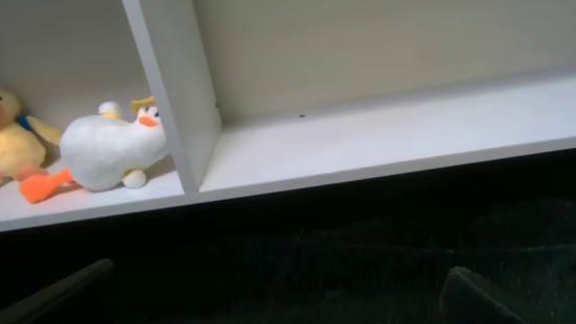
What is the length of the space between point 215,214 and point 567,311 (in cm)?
35.8

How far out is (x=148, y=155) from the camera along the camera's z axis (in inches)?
13.20

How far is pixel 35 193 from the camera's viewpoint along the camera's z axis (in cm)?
33.9

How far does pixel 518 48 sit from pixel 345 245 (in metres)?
0.361

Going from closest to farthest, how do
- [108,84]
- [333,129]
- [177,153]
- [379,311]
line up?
[379,311] < [177,153] < [333,129] < [108,84]

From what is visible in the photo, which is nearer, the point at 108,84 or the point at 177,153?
the point at 177,153

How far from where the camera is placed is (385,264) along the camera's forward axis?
32.0 cm

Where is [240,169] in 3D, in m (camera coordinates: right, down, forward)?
(-0.048, 0.007, 0.342)

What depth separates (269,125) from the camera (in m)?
0.439

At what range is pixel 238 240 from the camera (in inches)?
15.17

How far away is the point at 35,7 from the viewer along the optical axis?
38.8cm

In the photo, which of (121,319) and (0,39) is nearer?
(121,319)

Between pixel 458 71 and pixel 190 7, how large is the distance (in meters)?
0.360

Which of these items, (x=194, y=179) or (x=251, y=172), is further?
(x=251, y=172)

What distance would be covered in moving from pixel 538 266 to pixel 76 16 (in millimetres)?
544

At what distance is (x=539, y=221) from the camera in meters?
0.336

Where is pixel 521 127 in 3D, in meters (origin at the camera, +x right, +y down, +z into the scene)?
(0.231, -0.034, 0.337)

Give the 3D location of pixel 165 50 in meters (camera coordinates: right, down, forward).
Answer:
(-0.105, -0.096, 0.288)

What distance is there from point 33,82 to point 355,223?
436 mm

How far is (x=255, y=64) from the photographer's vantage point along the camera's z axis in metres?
0.451

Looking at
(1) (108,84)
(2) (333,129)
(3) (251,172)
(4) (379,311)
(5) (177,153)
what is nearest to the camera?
(4) (379,311)

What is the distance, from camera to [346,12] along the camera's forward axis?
42.7cm

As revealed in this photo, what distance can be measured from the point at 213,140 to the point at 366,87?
0.730 ft
